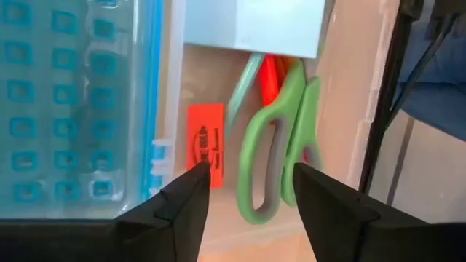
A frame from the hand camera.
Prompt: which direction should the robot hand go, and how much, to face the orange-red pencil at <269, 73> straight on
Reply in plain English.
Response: The move is 1.1cm right and 4.1cm up.

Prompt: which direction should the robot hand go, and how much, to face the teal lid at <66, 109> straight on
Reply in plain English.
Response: The move is 9.7cm left and 2.6cm up.

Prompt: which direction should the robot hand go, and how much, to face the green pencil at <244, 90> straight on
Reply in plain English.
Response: The move is 0.5cm left and 3.1cm up.

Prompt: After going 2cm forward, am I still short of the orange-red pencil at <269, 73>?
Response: Yes

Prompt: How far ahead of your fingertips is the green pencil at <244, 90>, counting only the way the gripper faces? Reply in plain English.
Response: Something like 4.5cm.

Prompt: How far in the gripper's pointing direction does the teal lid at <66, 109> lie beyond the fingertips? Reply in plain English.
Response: 2.0cm along the approach axis.

